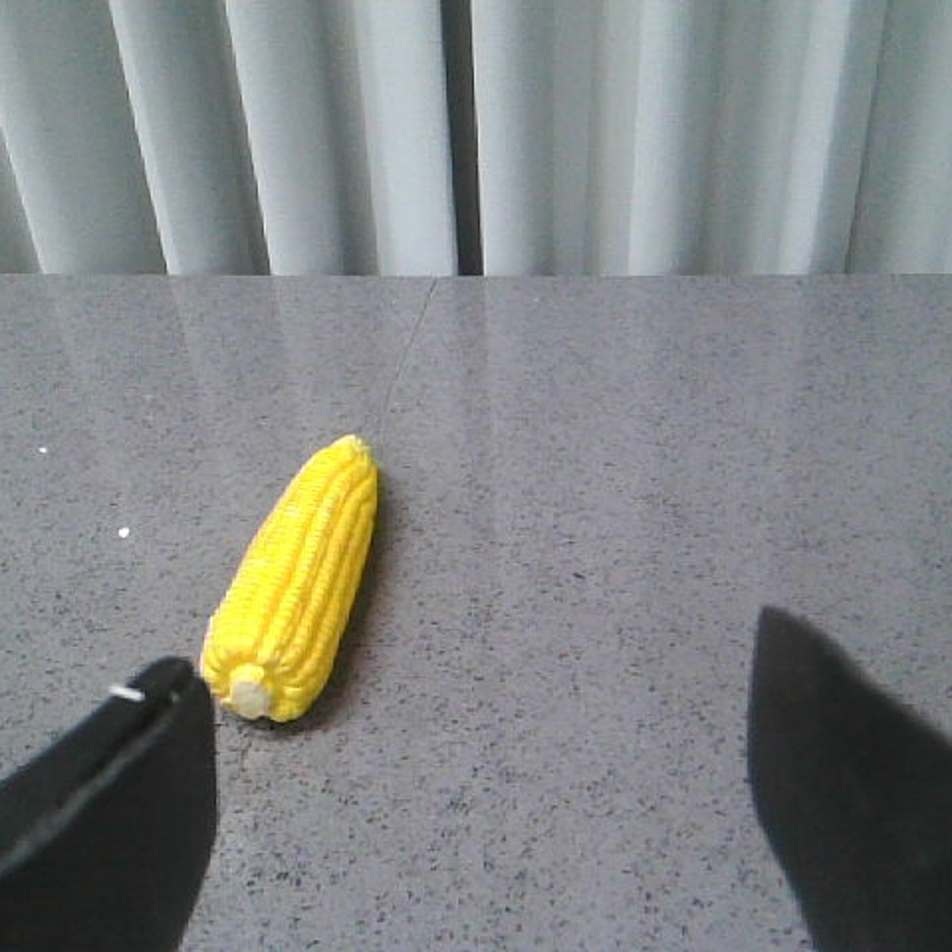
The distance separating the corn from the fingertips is 25.7 cm.
